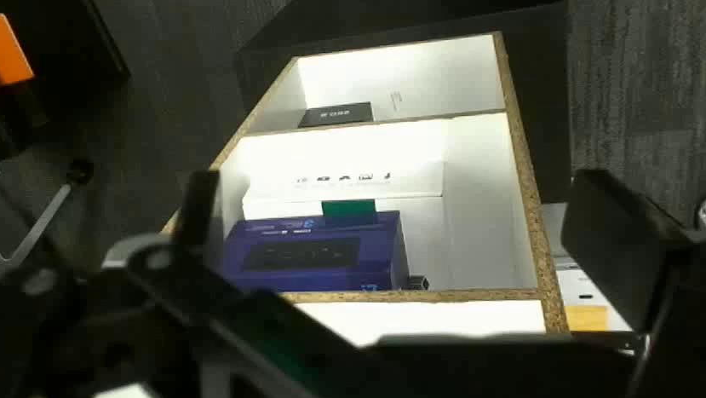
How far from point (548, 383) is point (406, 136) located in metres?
0.500

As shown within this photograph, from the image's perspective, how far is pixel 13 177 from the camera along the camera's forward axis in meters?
1.422

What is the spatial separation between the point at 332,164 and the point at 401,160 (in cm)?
6.8

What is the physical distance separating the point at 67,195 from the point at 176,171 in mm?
270

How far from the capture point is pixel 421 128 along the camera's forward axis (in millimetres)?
575

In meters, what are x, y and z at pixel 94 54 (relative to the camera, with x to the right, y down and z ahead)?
(-0.508, -0.284, 1.179)

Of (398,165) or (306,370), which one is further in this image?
(398,165)

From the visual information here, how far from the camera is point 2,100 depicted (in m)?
0.981

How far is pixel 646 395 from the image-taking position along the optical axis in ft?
0.253

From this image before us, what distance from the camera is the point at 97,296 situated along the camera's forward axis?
108 mm

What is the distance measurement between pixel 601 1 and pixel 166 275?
1.143 meters

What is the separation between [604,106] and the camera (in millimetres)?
1182

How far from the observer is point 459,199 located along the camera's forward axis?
61.1 cm

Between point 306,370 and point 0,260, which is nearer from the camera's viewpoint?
point 306,370

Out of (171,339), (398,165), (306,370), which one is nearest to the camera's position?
(306,370)

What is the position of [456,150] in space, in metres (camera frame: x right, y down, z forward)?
(0.094, -0.045, 0.584)

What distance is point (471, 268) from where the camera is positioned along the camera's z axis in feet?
2.097

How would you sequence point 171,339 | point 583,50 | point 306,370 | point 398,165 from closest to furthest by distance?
1. point 306,370
2. point 171,339
3. point 398,165
4. point 583,50

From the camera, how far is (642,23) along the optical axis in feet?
3.637

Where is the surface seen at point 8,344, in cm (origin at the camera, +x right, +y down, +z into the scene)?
(-5.0, 2.1, 8.7)

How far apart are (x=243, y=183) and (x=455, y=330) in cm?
31.3

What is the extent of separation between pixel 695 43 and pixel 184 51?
0.925 m

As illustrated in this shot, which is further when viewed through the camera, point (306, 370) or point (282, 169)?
point (282, 169)
